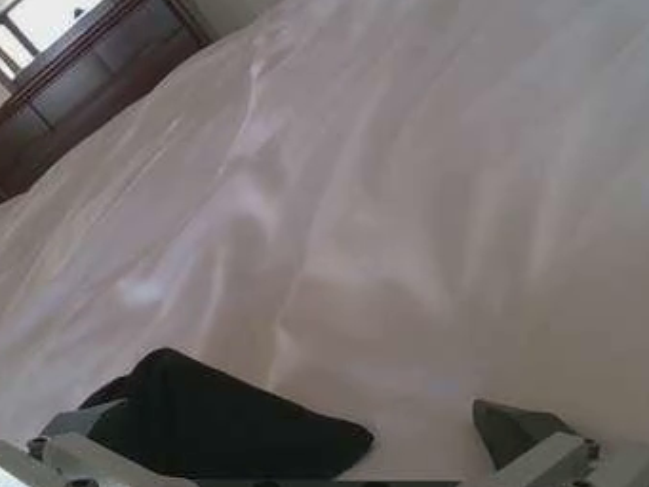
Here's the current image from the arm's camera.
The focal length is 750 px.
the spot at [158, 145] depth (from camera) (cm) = 80.9
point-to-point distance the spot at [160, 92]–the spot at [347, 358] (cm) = 128.1
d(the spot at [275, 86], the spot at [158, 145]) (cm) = 22.7
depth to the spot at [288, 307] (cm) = 31.0
